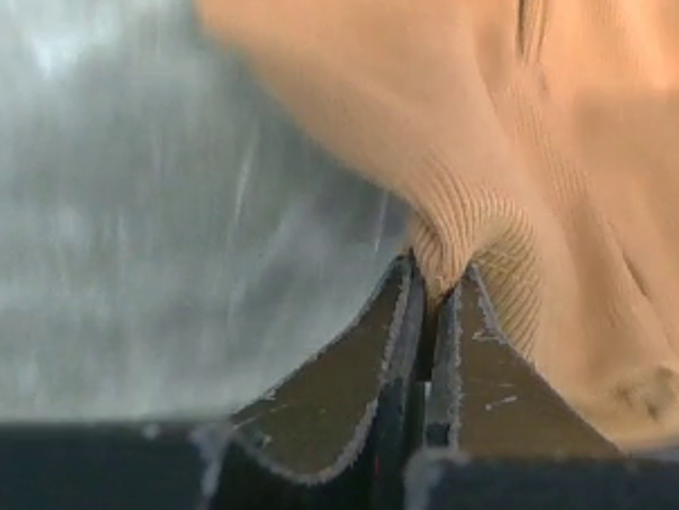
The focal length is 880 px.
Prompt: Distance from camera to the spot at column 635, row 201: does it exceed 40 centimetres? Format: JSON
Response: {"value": false}

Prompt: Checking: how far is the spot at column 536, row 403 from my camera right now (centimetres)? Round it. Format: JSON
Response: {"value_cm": 9}

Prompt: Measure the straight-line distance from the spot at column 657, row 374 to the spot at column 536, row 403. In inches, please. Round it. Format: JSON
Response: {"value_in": 5}

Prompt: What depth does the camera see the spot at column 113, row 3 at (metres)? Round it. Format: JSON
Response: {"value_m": 0.21}

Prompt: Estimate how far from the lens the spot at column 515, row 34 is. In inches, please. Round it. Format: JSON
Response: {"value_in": 10}

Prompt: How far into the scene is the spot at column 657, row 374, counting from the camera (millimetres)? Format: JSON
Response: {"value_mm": 196}

